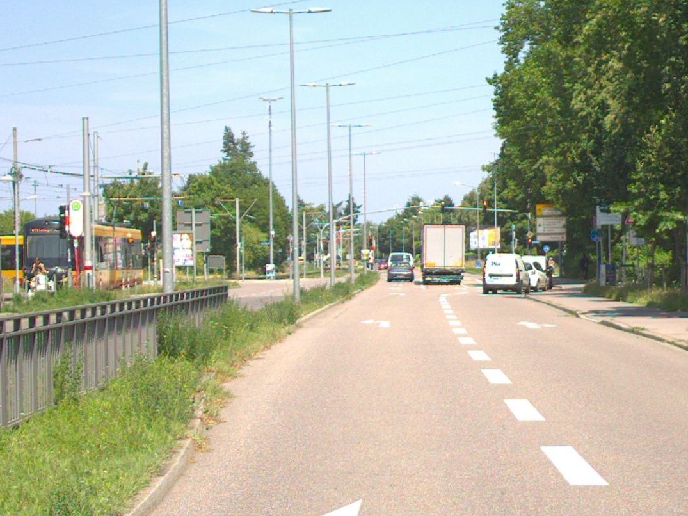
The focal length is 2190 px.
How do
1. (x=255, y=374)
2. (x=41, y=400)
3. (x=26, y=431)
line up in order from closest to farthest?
(x=26, y=431)
(x=41, y=400)
(x=255, y=374)

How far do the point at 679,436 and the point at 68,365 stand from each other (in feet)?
17.6

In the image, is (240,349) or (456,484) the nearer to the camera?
(456,484)

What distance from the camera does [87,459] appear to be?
15.0 metres

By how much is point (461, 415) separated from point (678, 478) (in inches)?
246

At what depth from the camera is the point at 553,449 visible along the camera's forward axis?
17576mm

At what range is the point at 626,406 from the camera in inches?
901

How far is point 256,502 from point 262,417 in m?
7.40

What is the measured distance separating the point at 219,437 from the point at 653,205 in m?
60.8

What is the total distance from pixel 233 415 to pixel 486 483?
18.1 feet

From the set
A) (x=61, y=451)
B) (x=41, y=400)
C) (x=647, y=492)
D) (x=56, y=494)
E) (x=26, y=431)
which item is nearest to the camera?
(x=56, y=494)

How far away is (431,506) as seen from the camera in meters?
13.5

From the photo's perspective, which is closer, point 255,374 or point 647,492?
point 647,492

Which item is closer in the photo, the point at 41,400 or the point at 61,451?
the point at 61,451

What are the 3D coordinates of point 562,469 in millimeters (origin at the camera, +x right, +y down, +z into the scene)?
(1601, 1539, 16021)

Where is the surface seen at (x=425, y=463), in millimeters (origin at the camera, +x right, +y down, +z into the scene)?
(603, 1519, 16309)

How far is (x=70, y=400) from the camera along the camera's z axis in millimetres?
18089

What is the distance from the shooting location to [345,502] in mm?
13594

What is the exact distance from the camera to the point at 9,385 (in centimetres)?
1644

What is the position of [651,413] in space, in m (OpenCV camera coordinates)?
(3.07, 1.55, 21.85)

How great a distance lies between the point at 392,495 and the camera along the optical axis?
1418 centimetres

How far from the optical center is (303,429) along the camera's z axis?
772 inches

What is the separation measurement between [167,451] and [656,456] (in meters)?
4.04
